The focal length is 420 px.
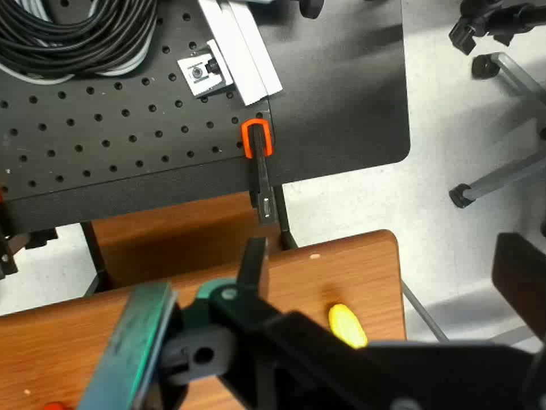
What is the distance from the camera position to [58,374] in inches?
17.42

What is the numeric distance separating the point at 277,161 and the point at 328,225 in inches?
34.16

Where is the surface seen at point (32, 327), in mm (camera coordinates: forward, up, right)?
(428, -119, -232)

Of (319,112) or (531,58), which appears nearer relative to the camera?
(319,112)

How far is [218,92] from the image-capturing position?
425 millimetres

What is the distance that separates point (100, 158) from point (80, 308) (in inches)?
5.93

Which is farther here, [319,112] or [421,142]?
[421,142]

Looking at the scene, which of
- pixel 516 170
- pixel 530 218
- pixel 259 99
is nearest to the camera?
pixel 259 99

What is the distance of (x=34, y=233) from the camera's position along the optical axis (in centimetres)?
49.1

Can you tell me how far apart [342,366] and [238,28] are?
0.377 m

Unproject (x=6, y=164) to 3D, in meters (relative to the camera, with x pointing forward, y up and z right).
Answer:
(0.422, 0.038, -0.252)

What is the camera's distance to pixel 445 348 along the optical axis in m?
0.092

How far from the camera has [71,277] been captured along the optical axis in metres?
1.263

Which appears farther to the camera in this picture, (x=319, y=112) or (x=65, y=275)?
(x=65, y=275)

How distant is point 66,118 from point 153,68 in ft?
0.314

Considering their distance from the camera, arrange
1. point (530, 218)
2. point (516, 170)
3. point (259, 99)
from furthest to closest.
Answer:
point (530, 218) > point (516, 170) > point (259, 99)

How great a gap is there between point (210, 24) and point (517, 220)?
132.7 cm

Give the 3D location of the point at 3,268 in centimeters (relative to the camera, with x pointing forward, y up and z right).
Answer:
(42.7, -6.1, -25.8)

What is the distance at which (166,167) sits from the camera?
17.20 inches

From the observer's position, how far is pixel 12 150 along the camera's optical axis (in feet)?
1.374

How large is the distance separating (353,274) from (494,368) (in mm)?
372

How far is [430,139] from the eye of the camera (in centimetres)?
126.1

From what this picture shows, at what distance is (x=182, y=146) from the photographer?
43.3cm
